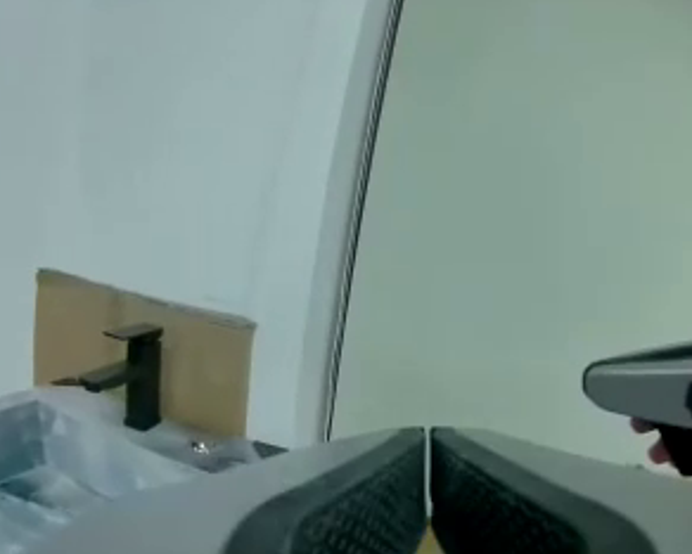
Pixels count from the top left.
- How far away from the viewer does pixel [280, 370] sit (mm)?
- Approximately 629 mm
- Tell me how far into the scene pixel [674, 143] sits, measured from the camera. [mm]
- Approximately 637 mm
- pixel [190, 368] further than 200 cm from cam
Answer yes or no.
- No
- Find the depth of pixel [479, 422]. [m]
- Approximately 0.731 m
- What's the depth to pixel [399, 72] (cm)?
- Approximately 77.0 cm
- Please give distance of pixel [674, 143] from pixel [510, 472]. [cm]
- Approximately 104.7 cm
